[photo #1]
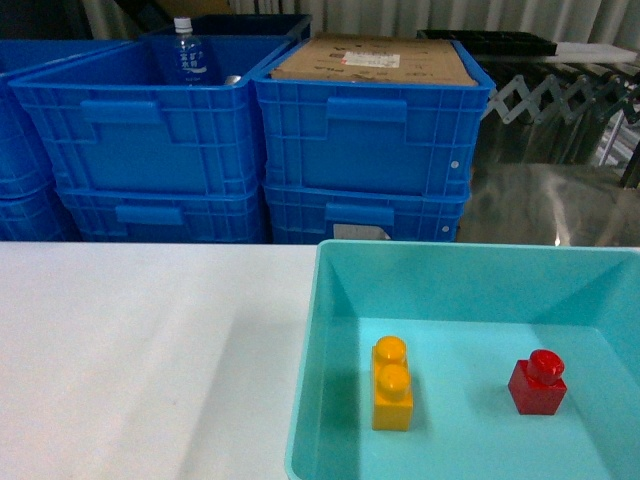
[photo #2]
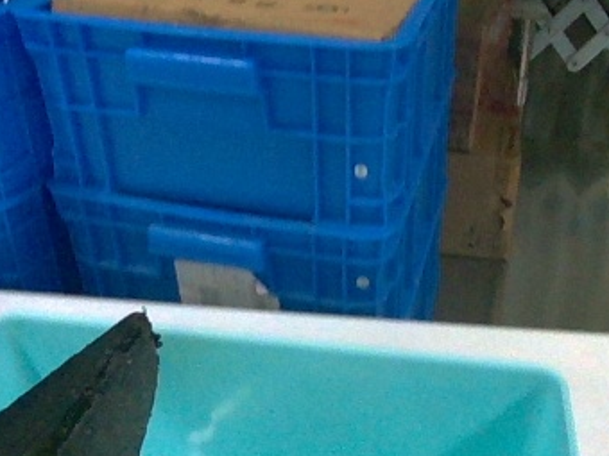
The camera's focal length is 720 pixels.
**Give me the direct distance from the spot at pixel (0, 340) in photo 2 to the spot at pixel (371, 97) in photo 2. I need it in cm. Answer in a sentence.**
My estimate is 28.7 cm.

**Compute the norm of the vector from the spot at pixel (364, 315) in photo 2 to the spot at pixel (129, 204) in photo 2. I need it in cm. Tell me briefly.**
Best guess: 22.4 cm.

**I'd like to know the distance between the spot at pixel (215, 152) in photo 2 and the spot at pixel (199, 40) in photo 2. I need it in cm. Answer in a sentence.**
I'd say 9.7 cm.

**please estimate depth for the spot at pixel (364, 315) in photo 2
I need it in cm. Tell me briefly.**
Roughly 63.1 cm from the viewpoint.

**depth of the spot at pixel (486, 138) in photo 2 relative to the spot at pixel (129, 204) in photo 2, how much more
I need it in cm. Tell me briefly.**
Around 36.5 cm deeper.

